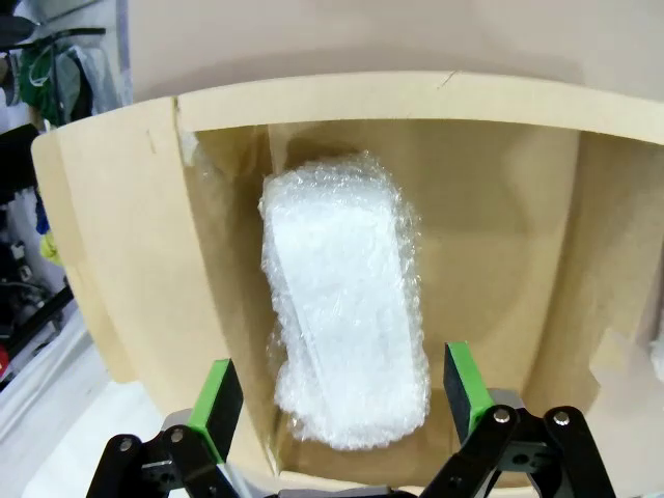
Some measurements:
In camera coordinates, the surface at column 189, row 369 has a depth of 197 mm.
Between the surface at column 648, row 154 and the surface at column 49, row 374, the one lying at greater depth is the surface at column 49, row 374.
The surface at column 202, row 185 appears at a camera distance of 147 mm.
The z-distance from the camera to the surface at column 203, row 138 is 135 mm.
